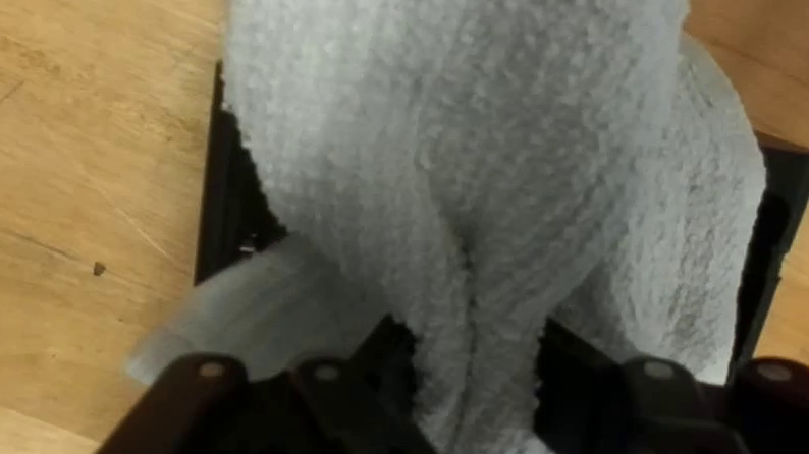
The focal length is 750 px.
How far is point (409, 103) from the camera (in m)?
0.147
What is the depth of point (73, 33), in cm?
28.0
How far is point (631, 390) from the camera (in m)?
0.111
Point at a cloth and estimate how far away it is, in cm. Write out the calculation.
Location: (496, 130)
Edge pixels: (226, 89), (752, 221)
Apparent size = sqrt((752 - 226)^2 + (221 - 89)^2) = 542 px
True size ≈ 10.9 cm
Distance = focal length * true size / apparent size = 750 * 10.9 / 542 = 15.1 cm
